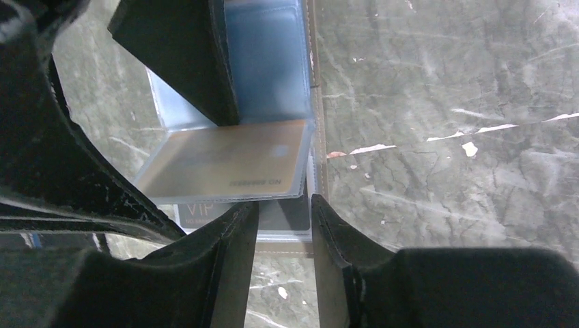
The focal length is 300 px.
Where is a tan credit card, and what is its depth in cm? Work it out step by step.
Position in the image: (226, 162)
Opposite edges: (144, 170), (298, 156)
Apparent size = sqrt((298 - 144)**2 + (170 - 156)**2) = 155 px
Real size ~ 8.3 cm
Depth = focal length * real size / apparent size = 300 * 8.3 / 155 = 16.1 cm
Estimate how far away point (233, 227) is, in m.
0.096
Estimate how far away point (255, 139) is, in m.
0.162
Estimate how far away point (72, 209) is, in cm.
8.4
